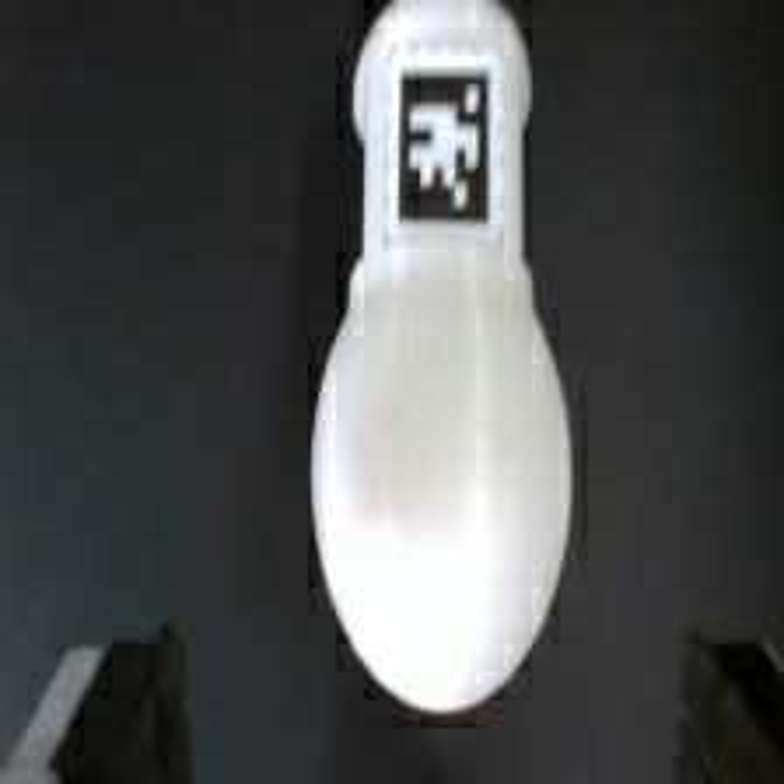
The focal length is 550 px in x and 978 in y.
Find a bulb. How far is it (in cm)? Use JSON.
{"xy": [442, 481], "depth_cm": 10.5}
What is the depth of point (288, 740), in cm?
15.8
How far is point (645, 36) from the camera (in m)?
0.163
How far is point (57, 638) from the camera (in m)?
0.157
